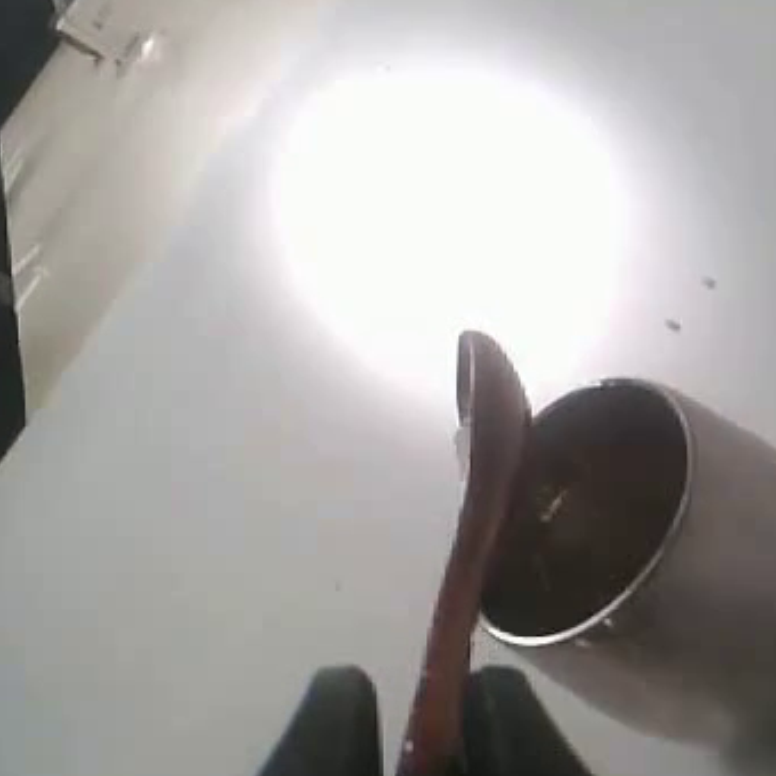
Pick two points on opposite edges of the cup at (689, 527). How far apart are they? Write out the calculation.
Actual span ≈ 6.8 cm
Endpoints: (587, 702), (746, 430)
Apparent span = sqrt((746 - 587)^2 + (702 - 430)^2) = 315 px
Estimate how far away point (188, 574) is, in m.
0.567
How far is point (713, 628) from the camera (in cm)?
23.1
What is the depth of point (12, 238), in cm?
153.0
